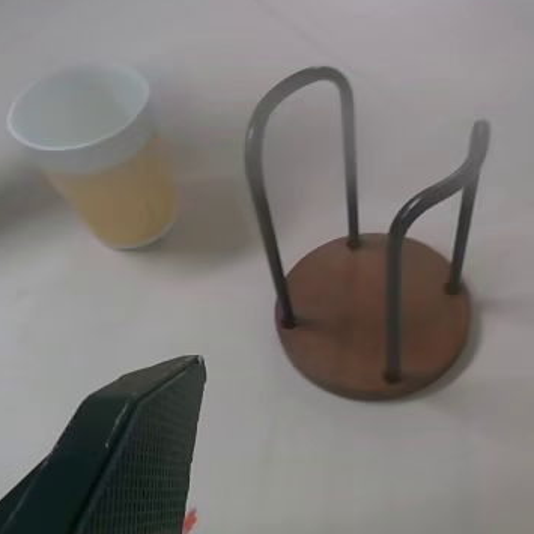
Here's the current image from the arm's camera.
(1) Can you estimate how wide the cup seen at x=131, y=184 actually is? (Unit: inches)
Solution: ~2.5 in.
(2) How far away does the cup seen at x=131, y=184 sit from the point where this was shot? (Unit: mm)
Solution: ~323 mm.
